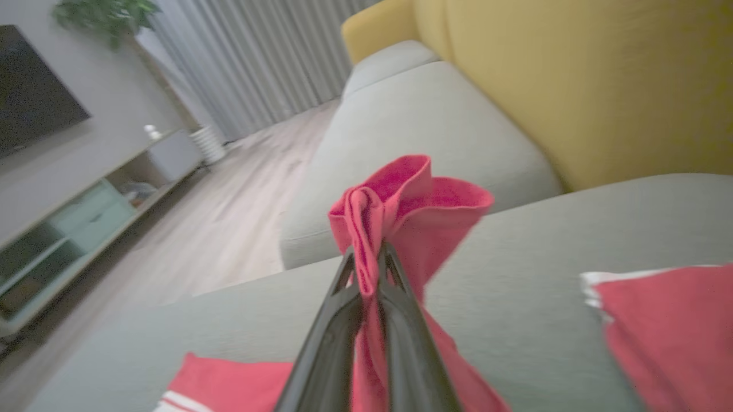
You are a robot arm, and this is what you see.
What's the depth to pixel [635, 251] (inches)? 9.5in.
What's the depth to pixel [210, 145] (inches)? 118.0in.
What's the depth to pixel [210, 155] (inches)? 118.6in.
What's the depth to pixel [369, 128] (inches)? 32.0in.
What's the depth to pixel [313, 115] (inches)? 121.1in.
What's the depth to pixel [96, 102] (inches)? 89.3in.
